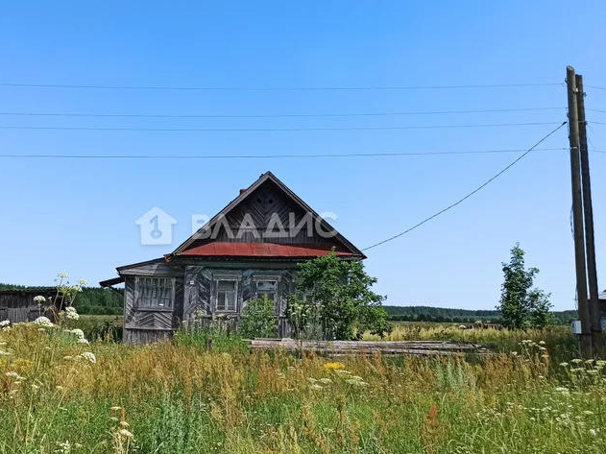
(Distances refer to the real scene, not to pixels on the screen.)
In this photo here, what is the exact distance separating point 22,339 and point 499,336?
1334 centimetres

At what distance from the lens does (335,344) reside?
10.8 metres

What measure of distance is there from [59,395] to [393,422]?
2802 mm

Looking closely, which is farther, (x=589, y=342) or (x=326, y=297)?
(x=326, y=297)

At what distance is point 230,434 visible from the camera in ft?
12.6

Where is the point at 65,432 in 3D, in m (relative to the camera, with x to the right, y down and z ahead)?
(-1.84, 1.60, 4.10)

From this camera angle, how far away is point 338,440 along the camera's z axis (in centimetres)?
354

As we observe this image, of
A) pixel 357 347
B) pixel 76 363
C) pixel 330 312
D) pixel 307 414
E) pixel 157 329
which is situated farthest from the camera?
pixel 157 329

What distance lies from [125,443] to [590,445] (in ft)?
11.5

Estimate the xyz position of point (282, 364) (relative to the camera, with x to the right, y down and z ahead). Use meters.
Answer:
(-0.28, 1.86, 7.47)

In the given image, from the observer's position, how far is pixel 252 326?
15131 millimetres

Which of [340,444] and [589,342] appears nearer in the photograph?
[340,444]

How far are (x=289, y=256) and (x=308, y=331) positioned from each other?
618cm

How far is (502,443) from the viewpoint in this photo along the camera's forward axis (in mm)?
4388

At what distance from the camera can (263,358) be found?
670 cm

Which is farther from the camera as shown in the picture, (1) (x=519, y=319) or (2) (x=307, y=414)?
(1) (x=519, y=319)

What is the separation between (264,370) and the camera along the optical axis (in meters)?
5.58

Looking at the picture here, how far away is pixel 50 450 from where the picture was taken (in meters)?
3.55

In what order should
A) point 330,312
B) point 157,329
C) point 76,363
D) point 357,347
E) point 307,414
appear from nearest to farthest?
point 307,414 → point 76,363 → point 357,347 → point 330,312 → point 157,329

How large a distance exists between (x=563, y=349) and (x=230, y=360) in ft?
29.1

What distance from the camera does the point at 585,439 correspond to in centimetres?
464

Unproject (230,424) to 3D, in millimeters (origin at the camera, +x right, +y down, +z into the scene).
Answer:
(-530, 1446, 3992)

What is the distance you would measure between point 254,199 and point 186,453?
18263 mm
